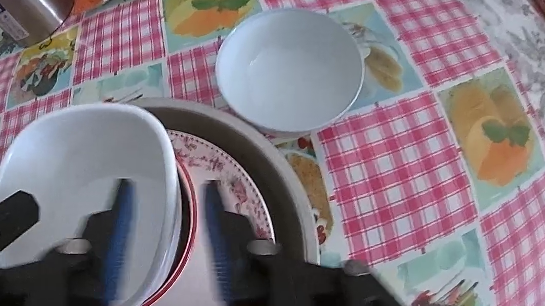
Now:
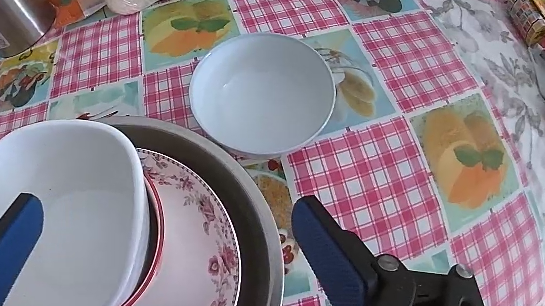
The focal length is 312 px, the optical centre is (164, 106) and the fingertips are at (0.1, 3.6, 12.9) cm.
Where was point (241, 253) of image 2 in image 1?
[274, 234]
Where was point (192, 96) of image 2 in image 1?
[218, 76]
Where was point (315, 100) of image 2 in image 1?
[343, 75]
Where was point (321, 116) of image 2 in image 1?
[350, 91]
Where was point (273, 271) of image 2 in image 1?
[307, 252]
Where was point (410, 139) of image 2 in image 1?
[438, 114]
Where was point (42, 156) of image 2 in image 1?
[69, 142]
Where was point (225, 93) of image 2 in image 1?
[252, 71]
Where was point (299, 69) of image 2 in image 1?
[325, 43]
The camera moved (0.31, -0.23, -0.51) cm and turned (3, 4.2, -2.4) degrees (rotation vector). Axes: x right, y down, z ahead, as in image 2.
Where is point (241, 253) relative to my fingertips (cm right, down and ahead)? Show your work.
Same point in image 1: (274, 234)
Lens distortion: too large to triangulate
Depth ~ 16.9 cm
Right of the camera ~ 4.6 cm
Down from the camera ~ 8.9 cm
Offset = (right, down, depth) - fingertips = (4.6, 8.9, 16.9) - (0.1, 3.6, 12.9) = (4.5, 5.3, 4.0) cm
If I closed now, would that point be between the fingertips? no
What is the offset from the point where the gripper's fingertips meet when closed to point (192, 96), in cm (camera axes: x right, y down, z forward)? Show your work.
Same point in image 1: (218, 76)
Lens distortion: small
With the camera's turn undone = (218, 76) rotated by (-3, -4.2, 2.4) degrees = (195, 94)
Parallax in x = 195 - 192 = 3 px, too small to triangulate
Depth ~ 24.1 cm
Right of the camera = (x - centre x) * depth / focal length = (192 - 164) * 24.1 / 312 = 2.2 cm
Down from the camera = (y - centre y) * depth / focal length = (96 - 106) * 24.1 / 312 = -0.8 cm
Offset = (right, down, depth) - fingertips = (2.2, -0.8, 24.1) - (0.1, 3.6, 12.9) = (2.1, -4.4, 11.2) cm
If I closed now, would that point be between the fingertips? no
